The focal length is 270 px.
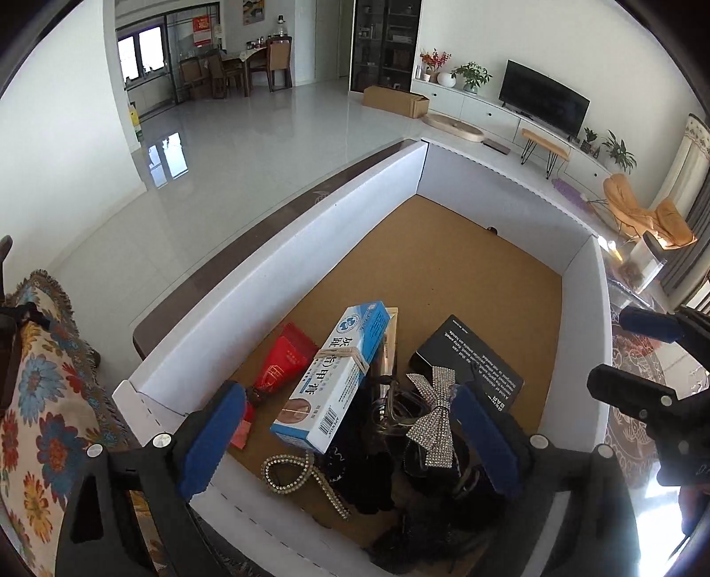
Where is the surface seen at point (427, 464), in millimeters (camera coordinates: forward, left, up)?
(156, -53, -104)

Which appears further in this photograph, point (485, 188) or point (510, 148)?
point (510, 148)

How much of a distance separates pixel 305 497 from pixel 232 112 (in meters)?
3.582

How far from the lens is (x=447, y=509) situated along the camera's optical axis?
0.532 feet

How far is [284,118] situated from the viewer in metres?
2.144

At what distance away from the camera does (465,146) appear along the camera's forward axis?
6.188 feet

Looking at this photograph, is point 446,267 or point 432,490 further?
point 446,267

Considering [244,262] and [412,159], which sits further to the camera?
[412,159]

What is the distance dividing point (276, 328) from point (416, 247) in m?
0.206

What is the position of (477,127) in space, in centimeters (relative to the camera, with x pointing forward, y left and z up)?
(209.1, -132.1, 183.4)

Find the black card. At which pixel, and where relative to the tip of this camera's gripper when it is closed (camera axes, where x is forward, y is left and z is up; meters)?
[471,355], offset (0.092, -0.110, -0.007)

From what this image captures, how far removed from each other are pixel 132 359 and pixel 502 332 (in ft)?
3.752

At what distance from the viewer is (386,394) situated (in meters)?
0.197

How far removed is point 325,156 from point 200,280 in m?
1.671

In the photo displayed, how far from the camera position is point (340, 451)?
17.6 centimetres

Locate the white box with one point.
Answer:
(284, 262)

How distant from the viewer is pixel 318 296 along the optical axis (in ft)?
0.946

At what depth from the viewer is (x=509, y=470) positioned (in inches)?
2.30

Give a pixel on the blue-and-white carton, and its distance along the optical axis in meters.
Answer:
(331, 377), 0.175 meters

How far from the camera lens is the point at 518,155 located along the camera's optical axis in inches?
77.02
